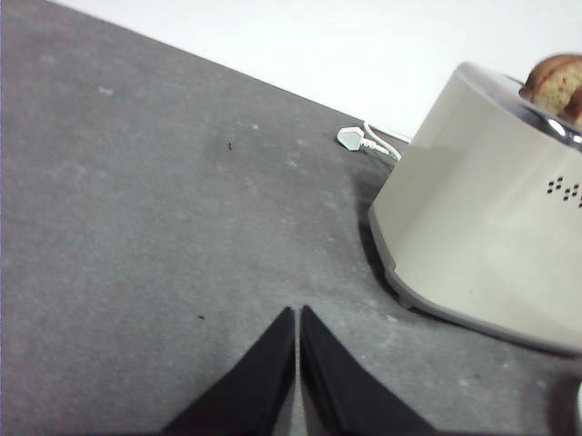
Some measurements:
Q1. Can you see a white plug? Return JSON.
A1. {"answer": true}

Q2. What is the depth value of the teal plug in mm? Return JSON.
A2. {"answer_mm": null}

